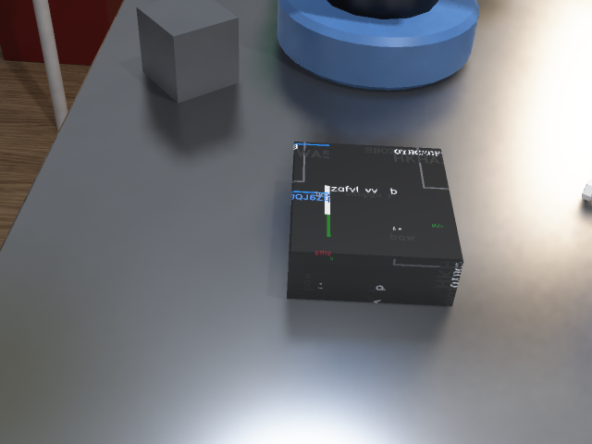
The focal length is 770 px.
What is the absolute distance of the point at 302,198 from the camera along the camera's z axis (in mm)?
341

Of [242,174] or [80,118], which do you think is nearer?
[242,174]

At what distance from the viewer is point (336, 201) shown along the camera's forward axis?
1.116 ft

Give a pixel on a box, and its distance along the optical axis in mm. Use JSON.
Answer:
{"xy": [372, 226], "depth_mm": 329}

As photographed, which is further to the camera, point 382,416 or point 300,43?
point 300,43

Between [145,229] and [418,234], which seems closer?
[418,234]

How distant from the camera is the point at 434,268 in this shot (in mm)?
318

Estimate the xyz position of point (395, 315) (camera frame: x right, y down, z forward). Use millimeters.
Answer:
(42, 40, 328)

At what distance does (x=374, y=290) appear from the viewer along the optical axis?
12.90 inches

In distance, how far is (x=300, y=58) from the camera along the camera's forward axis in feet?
1.558

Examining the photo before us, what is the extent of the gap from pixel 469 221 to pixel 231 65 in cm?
17.3

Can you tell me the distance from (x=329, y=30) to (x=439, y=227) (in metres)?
0.171

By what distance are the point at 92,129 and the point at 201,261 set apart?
12.3 cm

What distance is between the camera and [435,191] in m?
0.349

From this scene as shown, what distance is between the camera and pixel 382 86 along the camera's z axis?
46.1 centimetres

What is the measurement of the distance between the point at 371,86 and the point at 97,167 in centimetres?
17.0

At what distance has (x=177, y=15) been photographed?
17.23 inches

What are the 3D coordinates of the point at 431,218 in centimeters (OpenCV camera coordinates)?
(5.9, -0.1, 33.4)
